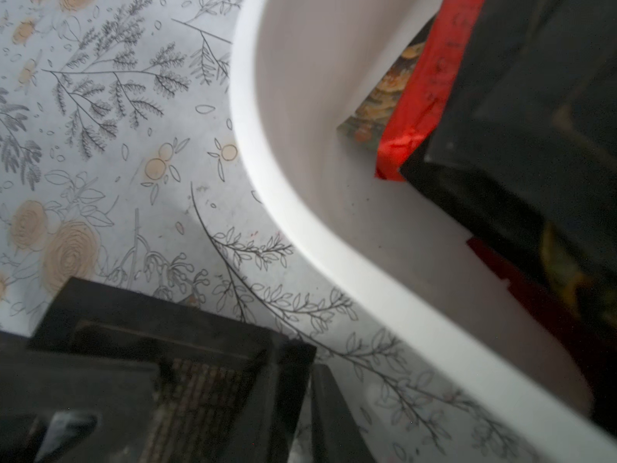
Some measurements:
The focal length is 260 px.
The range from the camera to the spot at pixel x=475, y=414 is 89 mm.
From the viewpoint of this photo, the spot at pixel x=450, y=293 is 97 mm away.
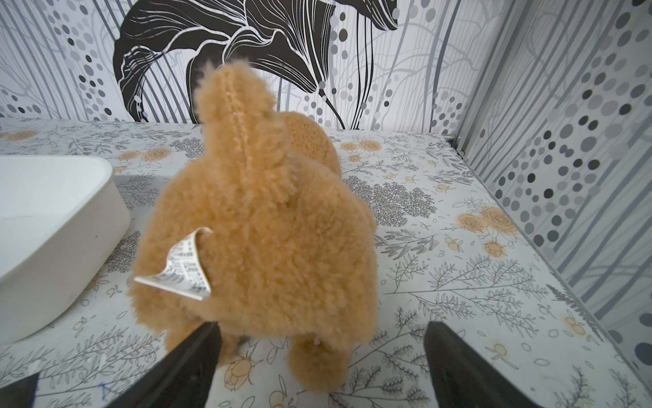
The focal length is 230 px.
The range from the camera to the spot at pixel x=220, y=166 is 87 mm.
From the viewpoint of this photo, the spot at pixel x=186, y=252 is 91 mm away.
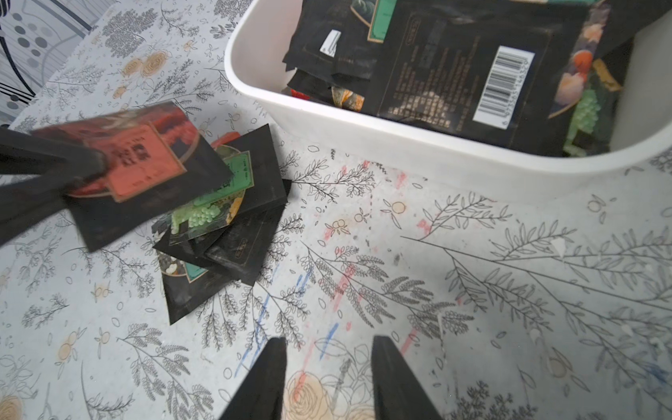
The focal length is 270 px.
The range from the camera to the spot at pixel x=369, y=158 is 187 mm.
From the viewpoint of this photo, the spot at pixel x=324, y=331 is 170 mm away.
